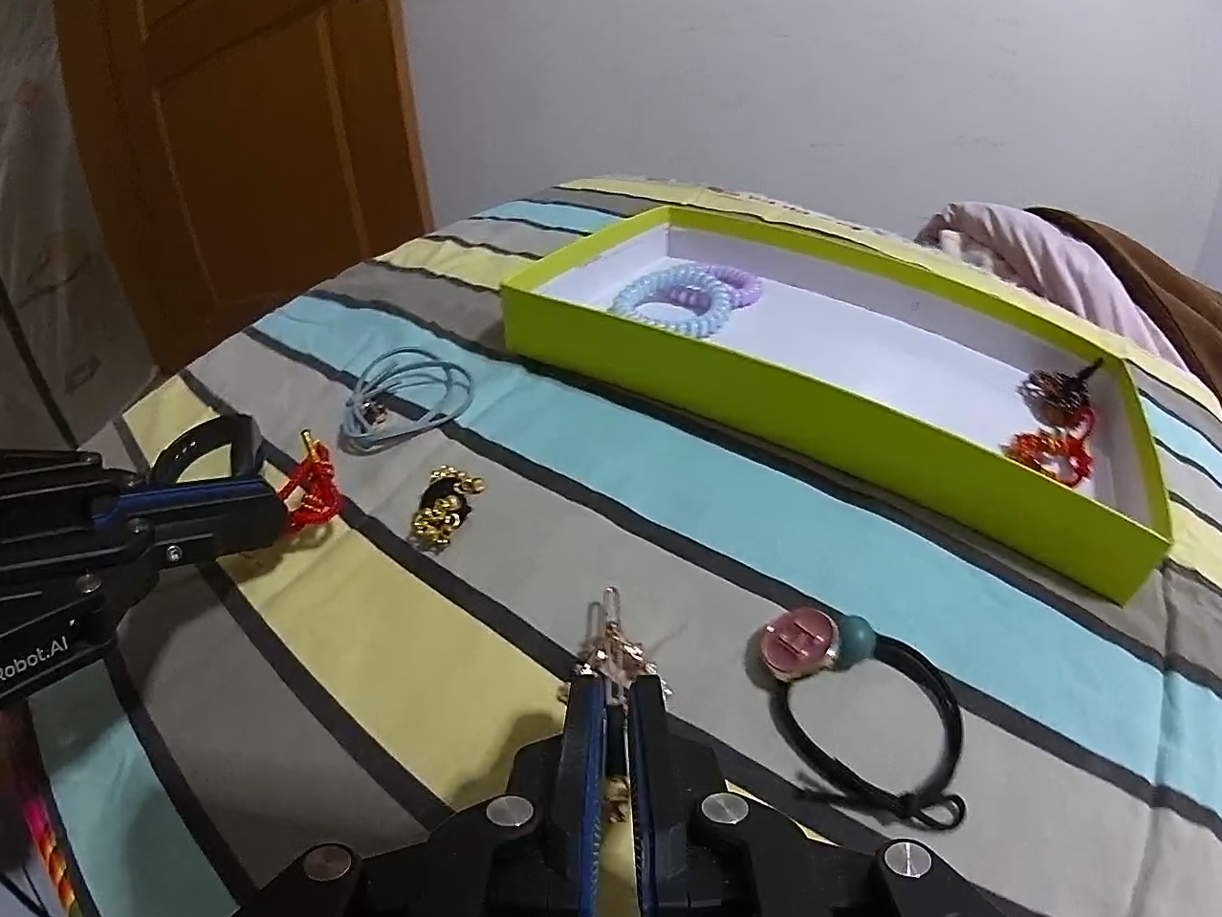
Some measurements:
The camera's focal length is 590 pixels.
Question: How wide is the pink button at (x=796, y=644), so I know how far to open the claw?
Answer: roughly 0.020 meters

Question: i need the depth for the lime-green box at (x=871, y=363)
Answer: Maybe 0.242 meters.

Question: Guess how far the pink button at (x=796, y=644) is from the lens.
Answer: It's about 0.139 meters away.

